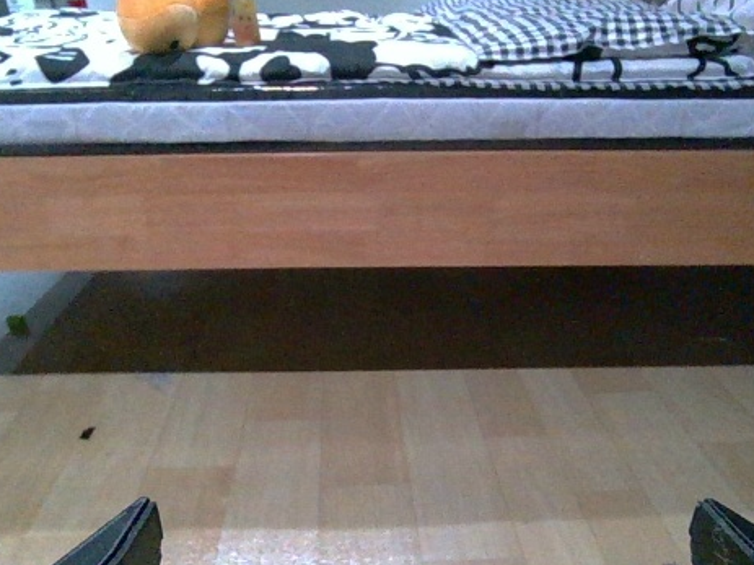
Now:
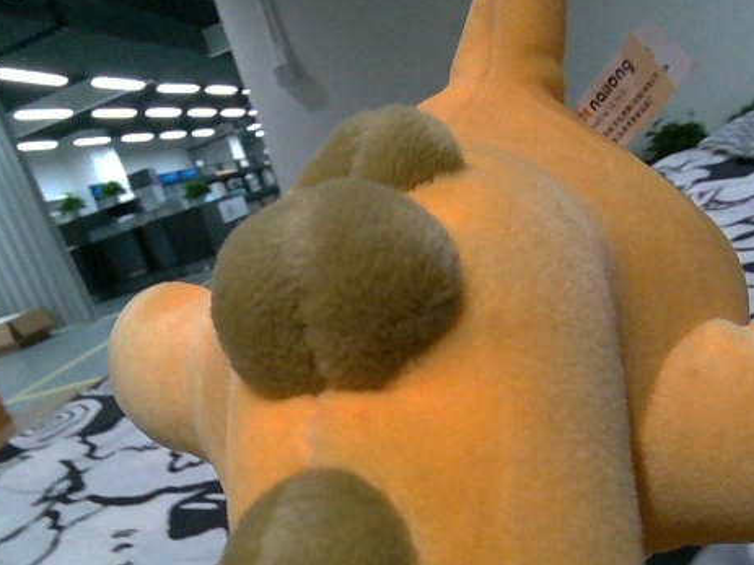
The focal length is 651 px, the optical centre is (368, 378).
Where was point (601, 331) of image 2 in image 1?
out of view
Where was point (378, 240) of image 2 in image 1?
moved
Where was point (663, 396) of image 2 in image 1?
out of view
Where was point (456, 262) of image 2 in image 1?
out of view
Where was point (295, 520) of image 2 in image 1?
out of view
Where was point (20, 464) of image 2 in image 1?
out of view
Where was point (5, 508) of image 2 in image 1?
out of view
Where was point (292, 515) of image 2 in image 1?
out of view
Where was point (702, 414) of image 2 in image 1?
out of view
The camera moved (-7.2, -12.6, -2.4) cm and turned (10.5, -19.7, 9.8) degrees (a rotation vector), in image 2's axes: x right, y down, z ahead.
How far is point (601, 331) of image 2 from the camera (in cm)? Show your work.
In image 1: out of view, so can't triangulate
Estimated depth ≈ 8.6 cm
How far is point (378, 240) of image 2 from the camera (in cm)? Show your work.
In image 1: it moved, so can't triangulate
Estimated depth ≈ 7.1 cm
